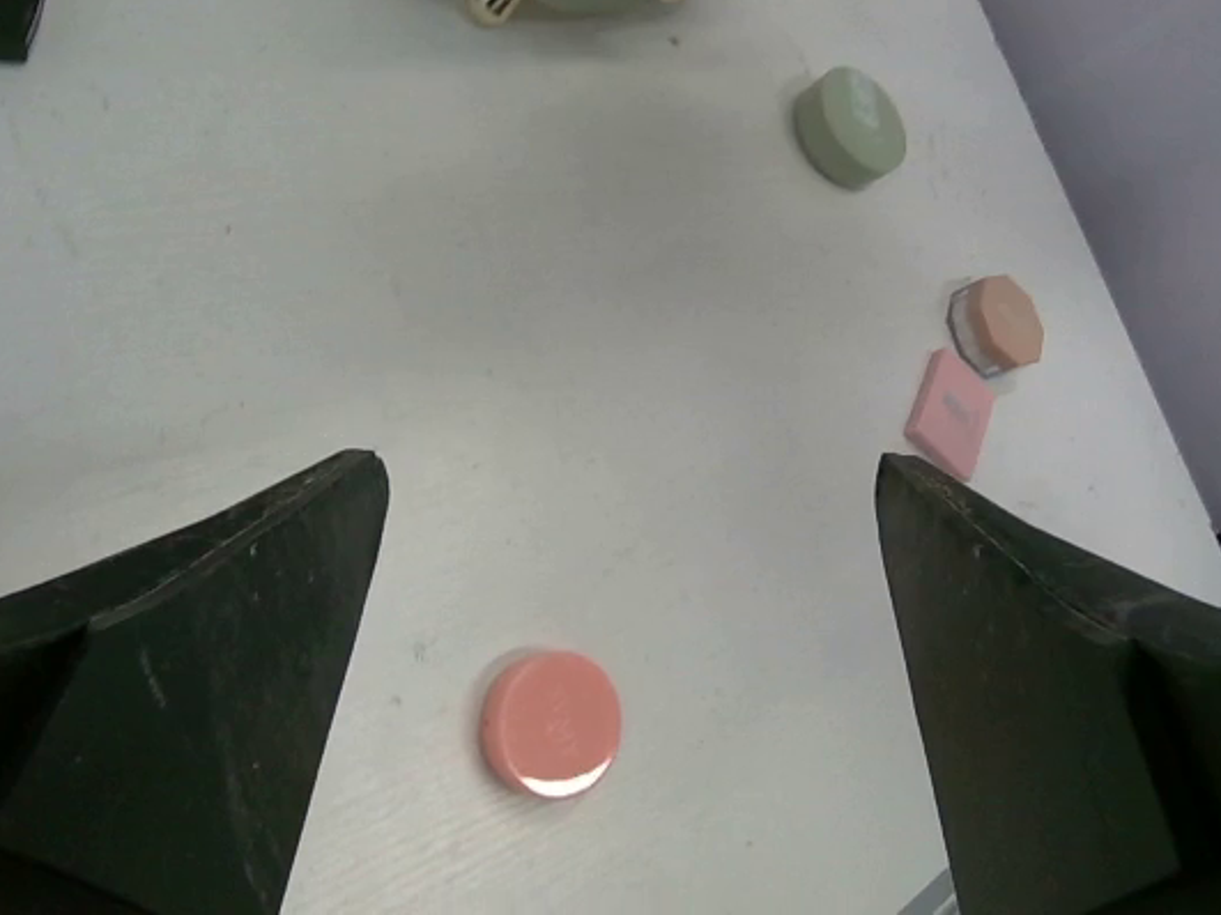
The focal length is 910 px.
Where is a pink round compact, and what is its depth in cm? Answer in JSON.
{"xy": [550, 725], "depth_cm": 35.0}
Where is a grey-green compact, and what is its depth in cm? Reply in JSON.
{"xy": [849, 125], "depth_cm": 56.7}
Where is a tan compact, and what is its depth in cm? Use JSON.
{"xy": [999, 323], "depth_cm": 59.2}
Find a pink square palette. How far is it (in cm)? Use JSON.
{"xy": [953, 412], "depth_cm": 56.7}
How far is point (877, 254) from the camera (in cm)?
58.9
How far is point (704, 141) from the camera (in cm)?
52.8
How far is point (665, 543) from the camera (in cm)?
42.4
